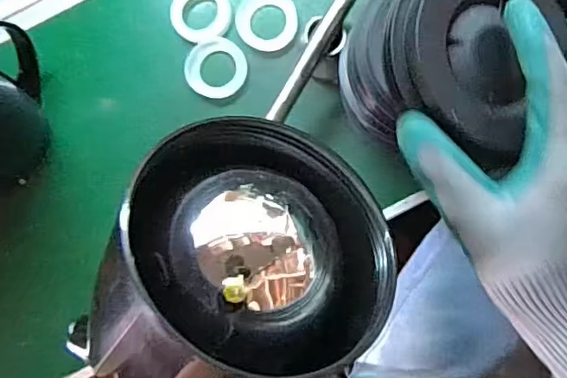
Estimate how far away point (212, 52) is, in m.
0.535
